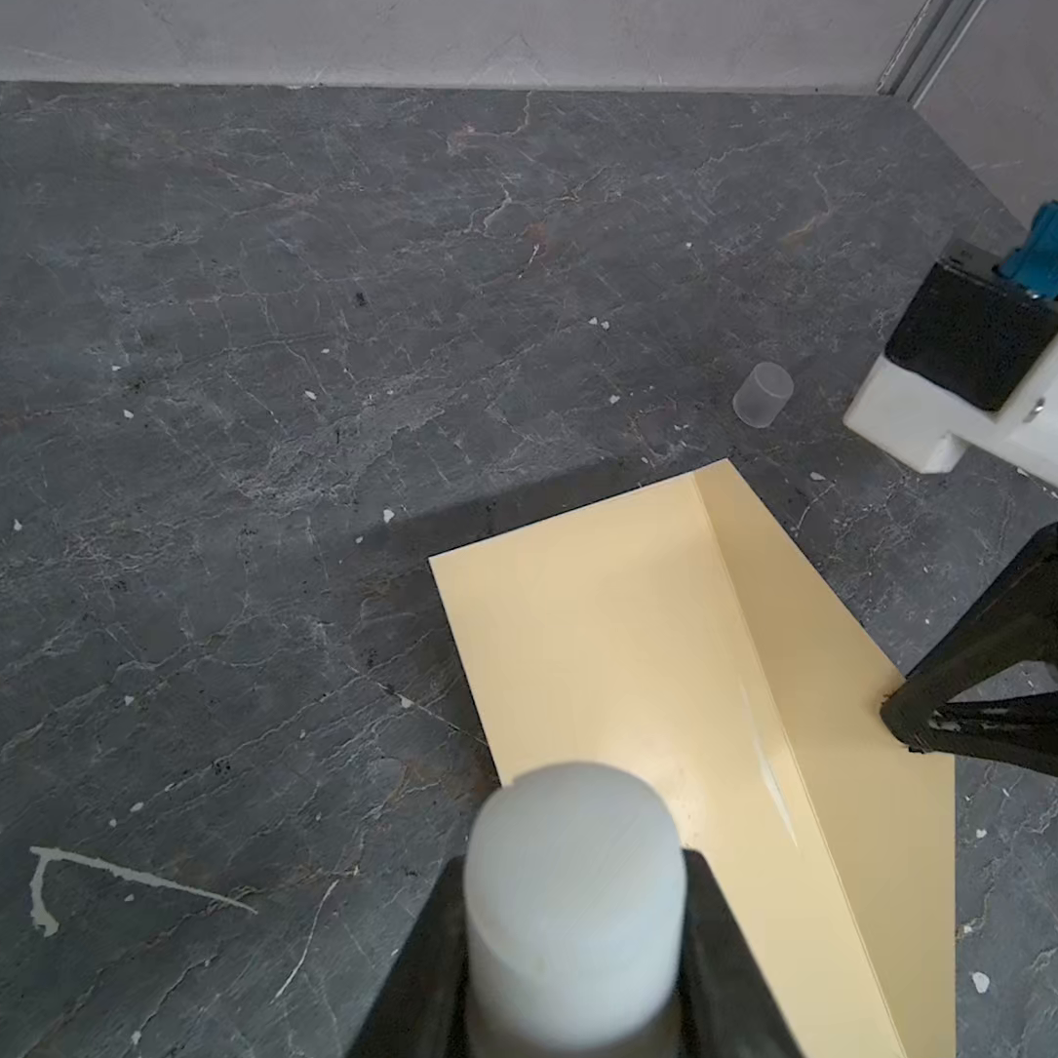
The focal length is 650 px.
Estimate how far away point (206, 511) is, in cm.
26.7
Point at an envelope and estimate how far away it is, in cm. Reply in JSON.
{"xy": [615, 661], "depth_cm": 25.6}
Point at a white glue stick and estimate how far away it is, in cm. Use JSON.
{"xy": [574, 946], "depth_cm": 6.1}
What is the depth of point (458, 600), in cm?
24.5
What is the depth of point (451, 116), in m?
0.435
